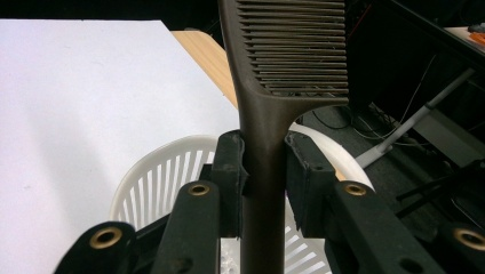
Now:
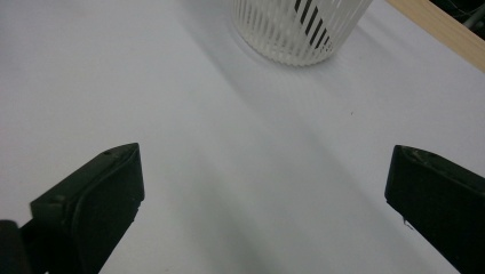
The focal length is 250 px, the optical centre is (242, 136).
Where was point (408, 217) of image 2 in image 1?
on the gripper
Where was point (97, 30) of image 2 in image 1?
out of view
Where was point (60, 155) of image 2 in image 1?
out of view
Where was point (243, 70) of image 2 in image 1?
out of view
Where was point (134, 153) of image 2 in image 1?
on the gripper
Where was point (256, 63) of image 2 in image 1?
out of view
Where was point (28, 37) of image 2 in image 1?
out of view
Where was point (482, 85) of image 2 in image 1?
out of view
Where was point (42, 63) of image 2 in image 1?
out of view
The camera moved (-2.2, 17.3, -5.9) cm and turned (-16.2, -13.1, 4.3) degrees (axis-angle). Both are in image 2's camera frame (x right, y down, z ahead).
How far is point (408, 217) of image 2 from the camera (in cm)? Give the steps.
Same point in image 1: it moves with the camera, so can't triangulate
Estimated depth ≈ 8.2 cm
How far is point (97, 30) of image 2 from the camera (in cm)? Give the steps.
Same point in image 1: out of view, so can't triangulate
Estimated depth ≈ 24.9 cm
